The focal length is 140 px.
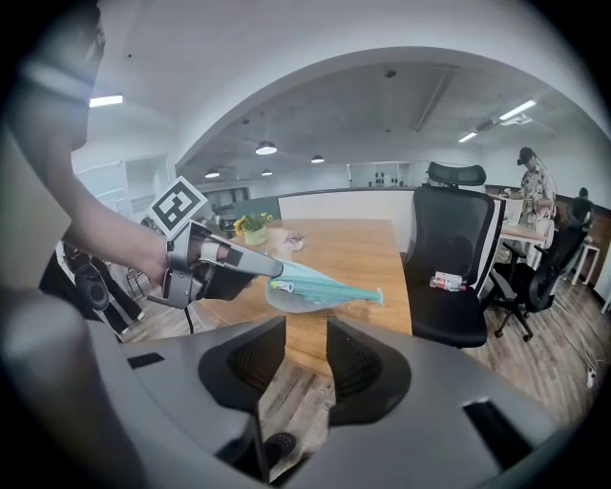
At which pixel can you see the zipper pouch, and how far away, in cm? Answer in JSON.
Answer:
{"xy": [329, 287], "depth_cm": 19.8}

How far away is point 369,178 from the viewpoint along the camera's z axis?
5.63m

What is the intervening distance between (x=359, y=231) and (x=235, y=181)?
6.14m

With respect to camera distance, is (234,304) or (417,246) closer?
(234,304)

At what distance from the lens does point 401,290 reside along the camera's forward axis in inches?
12.31

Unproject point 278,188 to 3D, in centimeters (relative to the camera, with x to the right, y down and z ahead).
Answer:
(-123.7, -247.0, 602.1)

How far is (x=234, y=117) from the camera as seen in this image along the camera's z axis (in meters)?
1.46

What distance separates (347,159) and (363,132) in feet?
4.19

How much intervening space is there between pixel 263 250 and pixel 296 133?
15.147 feet

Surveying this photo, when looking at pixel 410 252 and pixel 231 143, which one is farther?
pixel 231 143

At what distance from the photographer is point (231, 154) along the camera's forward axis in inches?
159.23

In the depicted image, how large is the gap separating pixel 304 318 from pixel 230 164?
234.80 inches

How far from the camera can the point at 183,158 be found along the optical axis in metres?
2.04

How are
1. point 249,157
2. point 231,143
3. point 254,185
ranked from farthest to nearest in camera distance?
point 254,185
point 249,157
point 231,143

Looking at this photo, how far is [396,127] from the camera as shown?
11.674 ft

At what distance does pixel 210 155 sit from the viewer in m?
3.69

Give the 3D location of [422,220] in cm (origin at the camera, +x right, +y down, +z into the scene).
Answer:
(72.3, -15.4, 75.0)

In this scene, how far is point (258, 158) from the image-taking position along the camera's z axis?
15.906 feet
